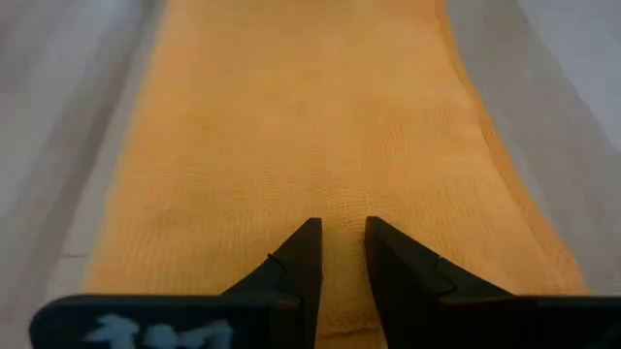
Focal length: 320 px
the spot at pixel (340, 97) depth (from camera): 15cm
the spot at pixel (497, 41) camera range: 19cm
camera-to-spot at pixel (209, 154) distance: 13cm
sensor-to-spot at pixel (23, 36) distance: 17cm
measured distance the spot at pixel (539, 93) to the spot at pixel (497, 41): 4cm
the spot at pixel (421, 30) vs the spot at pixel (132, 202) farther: The spot at pixel (421, 30)
